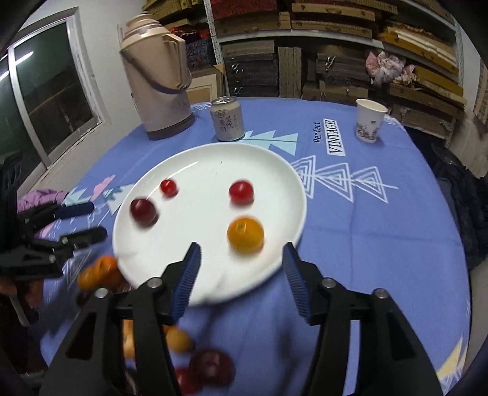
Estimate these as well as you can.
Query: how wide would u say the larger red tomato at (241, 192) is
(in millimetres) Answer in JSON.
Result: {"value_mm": 31}
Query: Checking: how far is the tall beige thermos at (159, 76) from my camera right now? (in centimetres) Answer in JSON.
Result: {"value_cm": 35.7}
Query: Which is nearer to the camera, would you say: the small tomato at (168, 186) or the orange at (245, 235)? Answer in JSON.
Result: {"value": "orange"}
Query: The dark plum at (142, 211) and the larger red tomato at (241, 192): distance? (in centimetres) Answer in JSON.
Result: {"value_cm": 13.3}
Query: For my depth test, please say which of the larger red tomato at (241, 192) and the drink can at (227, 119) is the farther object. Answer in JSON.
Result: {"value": "drink can"}
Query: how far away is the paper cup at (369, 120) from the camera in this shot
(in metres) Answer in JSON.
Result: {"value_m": 0.291}
